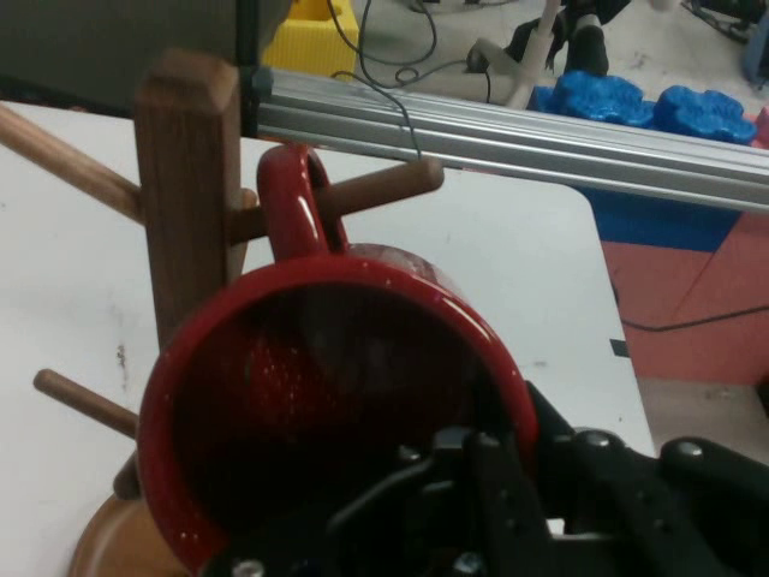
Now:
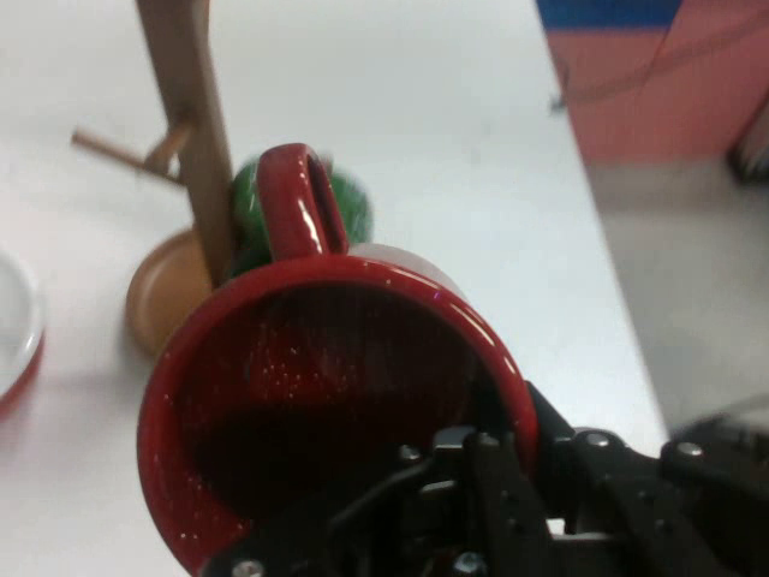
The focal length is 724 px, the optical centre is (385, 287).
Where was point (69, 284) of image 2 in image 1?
[7, 516]
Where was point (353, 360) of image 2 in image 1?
moved
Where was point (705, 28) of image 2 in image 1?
[752, 263]
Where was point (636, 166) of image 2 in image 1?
[662, 386]
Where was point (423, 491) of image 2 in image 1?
moved
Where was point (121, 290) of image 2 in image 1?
[70, 534]
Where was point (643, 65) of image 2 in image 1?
[682, 290]
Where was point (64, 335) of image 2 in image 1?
out of view
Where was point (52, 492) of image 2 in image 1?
out of view
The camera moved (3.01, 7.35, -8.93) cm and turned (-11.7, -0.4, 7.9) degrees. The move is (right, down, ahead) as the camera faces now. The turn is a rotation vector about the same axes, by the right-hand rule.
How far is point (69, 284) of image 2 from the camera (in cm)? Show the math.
Same point in image 1: (7, 516)
Lens distortion: small
With the camera's turn undone = (7, 516) rotated by (11.7, 0.4, -7.9) degrees = (55, 407)
Disparity in y = 407 - 284 = 123 px
Pixels from centre = 407 - 287 = 120 px
Depth = (focal length * move down - pixels from centre * move ahead) / disparity = (724 * 7.35 - 120 * (-8.93)) / 123 = (5321.4 - (-1071.6)) / 123 = 6393 / 123 = 52.0 cm
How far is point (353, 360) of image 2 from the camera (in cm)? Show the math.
Same point in image 1: it moved, so can't triangulate
Depth ~ 20.9 cm
